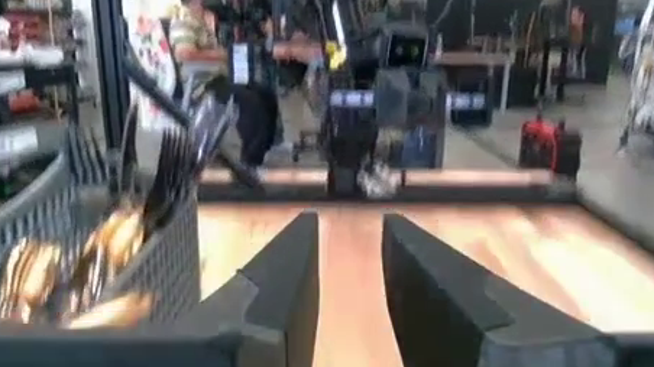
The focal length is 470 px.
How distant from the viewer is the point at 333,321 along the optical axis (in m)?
0.452

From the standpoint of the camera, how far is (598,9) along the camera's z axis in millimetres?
4708

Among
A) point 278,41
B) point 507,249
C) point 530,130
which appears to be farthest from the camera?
point 530,130

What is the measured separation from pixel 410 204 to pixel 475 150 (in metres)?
3.268

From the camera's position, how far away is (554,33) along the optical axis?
4.763 meters

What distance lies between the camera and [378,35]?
21.56 inches

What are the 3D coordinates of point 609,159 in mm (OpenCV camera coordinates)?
(2221, -192, 3752)

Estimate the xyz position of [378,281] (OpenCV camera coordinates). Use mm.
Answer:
(56, 106, 524)

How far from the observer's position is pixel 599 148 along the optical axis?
13.307ft

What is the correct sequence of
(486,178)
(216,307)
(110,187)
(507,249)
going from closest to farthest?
1. (216,307)
2. (110,187)
3. (507,249)
4. (486,178)

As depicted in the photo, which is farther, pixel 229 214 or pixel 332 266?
pixel 229 214

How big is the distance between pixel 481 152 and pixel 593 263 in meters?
3.350

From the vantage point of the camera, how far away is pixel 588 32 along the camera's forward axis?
4753 millimetres

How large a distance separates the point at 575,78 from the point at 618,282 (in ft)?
16.431

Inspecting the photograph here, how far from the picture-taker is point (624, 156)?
3.842 meters

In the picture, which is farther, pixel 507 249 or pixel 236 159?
pixel 236 159

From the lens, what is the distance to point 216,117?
1.257ft

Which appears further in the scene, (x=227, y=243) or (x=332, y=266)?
(x=227, y=243)

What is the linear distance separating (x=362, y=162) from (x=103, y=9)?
0.453m

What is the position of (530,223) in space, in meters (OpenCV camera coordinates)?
(0.290, 0.056, 0.685)

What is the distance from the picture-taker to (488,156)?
3680mm

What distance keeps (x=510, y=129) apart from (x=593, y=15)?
157.1 cm

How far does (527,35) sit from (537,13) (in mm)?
232
